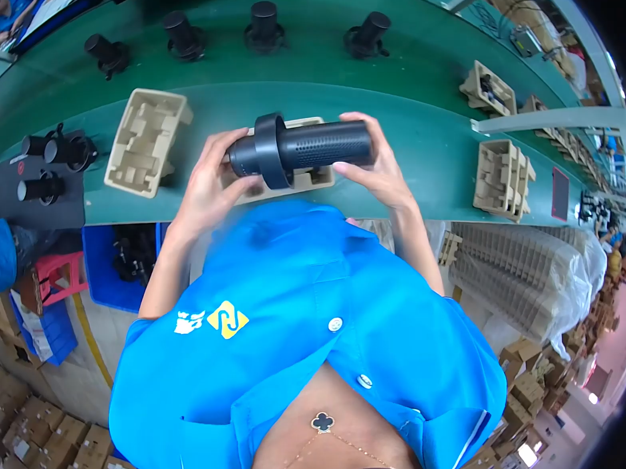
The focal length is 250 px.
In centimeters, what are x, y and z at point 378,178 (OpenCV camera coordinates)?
(8.2, -7.0, 29.4)

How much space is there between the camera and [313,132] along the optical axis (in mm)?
279

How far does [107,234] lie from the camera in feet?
3.22

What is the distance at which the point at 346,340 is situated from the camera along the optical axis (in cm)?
15.8

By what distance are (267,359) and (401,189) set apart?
0.863 feet

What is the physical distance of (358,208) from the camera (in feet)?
2.02

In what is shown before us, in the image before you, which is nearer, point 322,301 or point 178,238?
point 322,301

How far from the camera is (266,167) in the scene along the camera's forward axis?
0.27 m

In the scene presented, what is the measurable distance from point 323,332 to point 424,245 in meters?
0.25

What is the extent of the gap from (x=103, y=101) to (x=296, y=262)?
724mm

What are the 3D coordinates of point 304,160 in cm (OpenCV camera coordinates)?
(-0.8, -8.8, 28.1)

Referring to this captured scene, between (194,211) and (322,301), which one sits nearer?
(322,301)

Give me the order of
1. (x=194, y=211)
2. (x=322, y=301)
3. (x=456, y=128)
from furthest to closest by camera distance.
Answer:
(x=456, y=128)
(x=194, y=211)
(x=322, y=301)

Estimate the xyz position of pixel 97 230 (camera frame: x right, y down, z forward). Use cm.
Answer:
(-110.3, -3.0, 90.1)

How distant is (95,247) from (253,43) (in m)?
1.22

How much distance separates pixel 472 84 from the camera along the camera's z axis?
0.55 metres

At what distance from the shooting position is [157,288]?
27.5 centimetres

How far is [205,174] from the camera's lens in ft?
0.85

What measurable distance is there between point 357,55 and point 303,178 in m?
0.40

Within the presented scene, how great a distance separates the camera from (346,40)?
0.48 meters

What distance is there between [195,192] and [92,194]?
1.761ft

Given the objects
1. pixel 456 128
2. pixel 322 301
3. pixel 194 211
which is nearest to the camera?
pixel 322 301
